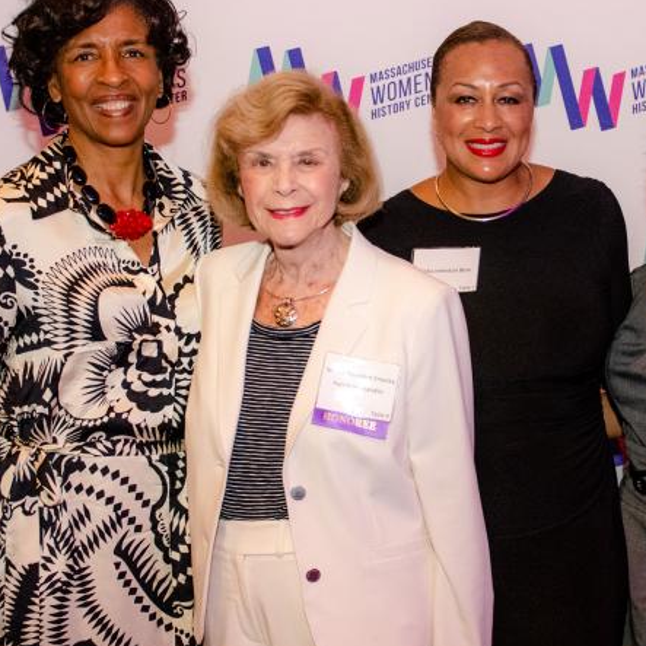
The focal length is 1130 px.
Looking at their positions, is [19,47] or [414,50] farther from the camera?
[414,50]

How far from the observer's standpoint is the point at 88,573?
86.8 inches

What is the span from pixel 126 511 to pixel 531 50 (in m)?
1.90

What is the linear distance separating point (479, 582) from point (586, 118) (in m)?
1.78

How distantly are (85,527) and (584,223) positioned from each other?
4.07ft

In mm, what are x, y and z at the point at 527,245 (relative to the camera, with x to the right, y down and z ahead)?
(440, -166, 2425)

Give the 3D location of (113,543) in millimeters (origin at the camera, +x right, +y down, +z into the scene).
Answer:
(-412, 433, 2214)

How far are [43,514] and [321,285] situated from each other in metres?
0.70

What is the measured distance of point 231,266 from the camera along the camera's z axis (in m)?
2.25

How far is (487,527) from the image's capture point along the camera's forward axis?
2.37 meters

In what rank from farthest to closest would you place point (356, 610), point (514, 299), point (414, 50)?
point (414, 50), point (514, 299), point (356, 610)

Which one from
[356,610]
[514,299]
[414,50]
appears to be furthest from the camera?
[414,50]

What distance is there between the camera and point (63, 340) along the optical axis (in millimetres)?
2219

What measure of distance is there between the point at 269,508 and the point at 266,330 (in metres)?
0.33

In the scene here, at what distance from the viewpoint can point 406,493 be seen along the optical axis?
2.02 meters

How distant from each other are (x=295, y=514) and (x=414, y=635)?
1.04ft

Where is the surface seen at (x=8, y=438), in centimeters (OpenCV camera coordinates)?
(-63, 23, 228)

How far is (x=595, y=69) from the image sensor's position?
3338 millimetres

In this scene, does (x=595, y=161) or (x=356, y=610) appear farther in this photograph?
(x=595, y=161)

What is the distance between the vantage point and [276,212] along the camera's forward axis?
2.09 m

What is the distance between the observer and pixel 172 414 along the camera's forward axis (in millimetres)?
2246

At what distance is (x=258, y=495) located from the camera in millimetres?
2039
